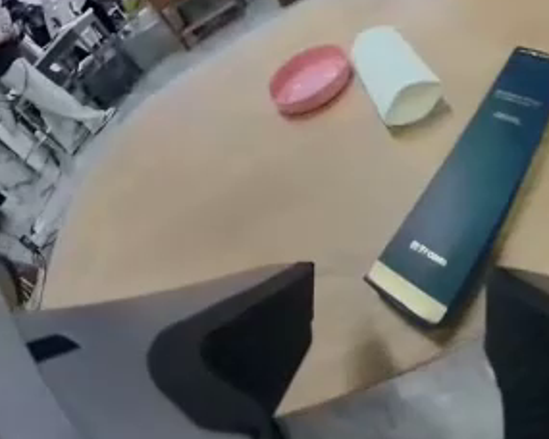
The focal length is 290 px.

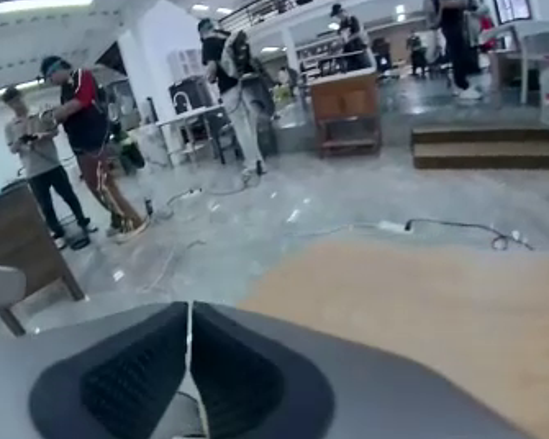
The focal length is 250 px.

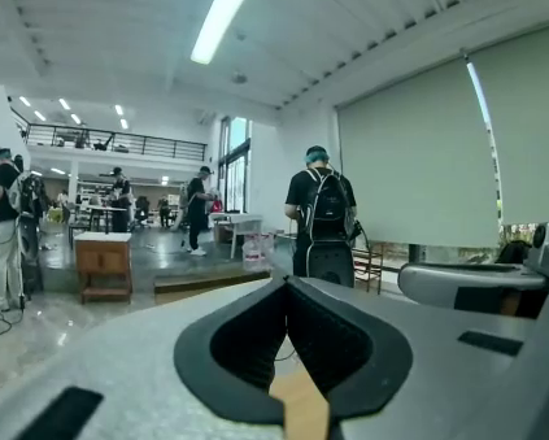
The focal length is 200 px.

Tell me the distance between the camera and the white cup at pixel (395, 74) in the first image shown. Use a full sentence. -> The camera is separated from the white cup at pixel (395, 74) in the first image shown by 0.167 m.
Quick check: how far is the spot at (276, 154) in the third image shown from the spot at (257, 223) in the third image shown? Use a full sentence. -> Between the spot at (276, 154) in the third image shown and the spot at (257, 223) in the third image shown, the distance is 1.227 m.
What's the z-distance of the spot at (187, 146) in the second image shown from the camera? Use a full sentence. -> From where the picture was taken, the spot at (187, 146) in the second image shown is about 3.436 m away.
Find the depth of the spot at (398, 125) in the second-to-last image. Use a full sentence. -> The photo places the spot at (398, 125) in the second-to-last image at a depth of 2.346 m.
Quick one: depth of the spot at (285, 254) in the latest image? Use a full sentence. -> The depth of the spot at (285, 254) in the latest image is 2.345 m.
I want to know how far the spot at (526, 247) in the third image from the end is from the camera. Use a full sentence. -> Along the camera's viewing axis, the spot at (526, 247) in the third image from the end is 0.110 m out.
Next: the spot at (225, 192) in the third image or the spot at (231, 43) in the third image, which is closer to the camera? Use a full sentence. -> Comparing the spot at (225, 192) in the third image with the spot at (231, 43) in the third image, the nearer to the camera is the spot at (231, 43) in the third image.
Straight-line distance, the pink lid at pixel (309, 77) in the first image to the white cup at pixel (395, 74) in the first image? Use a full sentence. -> In the real scene, the pink lid at pixel (309, 77) in the first image and the white cup at pixel (395, 74) in the first image are separated by 0.118 m, point to point.
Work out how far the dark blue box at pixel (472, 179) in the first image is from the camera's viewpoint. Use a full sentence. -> Seen from the camera, the dark blue box at pixel (472, 179) in the first image lies at a depth of 0.121 m.
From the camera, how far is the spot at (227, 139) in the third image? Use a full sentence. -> The photo places the spot at (227, 139) in the third image at a depth of 5.134 m.
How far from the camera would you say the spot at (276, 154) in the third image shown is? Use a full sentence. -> The estimated depth of the spot at (276, 154) in the third image shown from the camera is 3.261 m.
